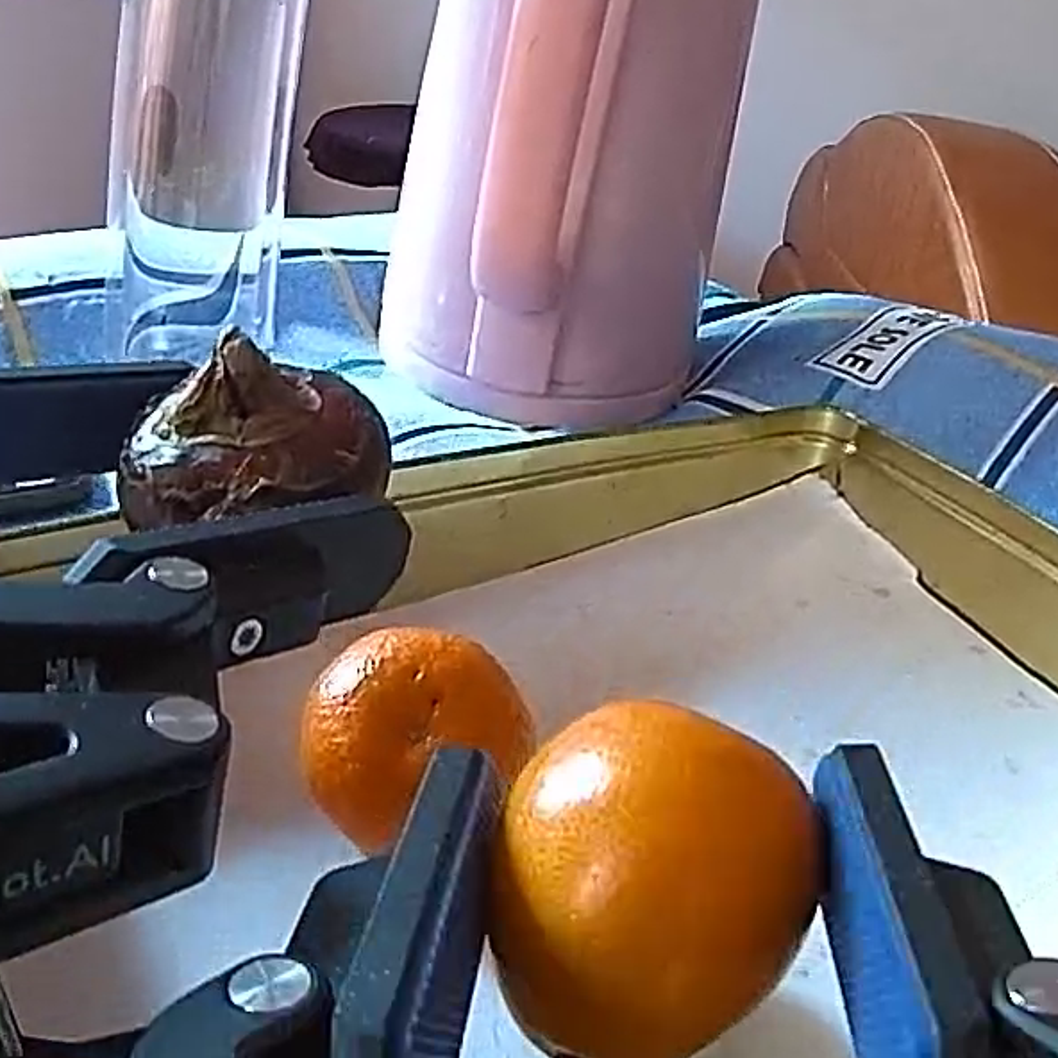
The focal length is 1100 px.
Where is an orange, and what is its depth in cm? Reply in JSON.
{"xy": [658, 855], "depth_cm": 9.8}
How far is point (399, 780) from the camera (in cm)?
19.0
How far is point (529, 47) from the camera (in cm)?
31.6
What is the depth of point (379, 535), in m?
0.15
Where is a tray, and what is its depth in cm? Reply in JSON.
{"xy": [808, 581], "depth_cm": 33.1}
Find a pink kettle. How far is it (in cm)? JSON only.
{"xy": [569, 152], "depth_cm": 33.6}
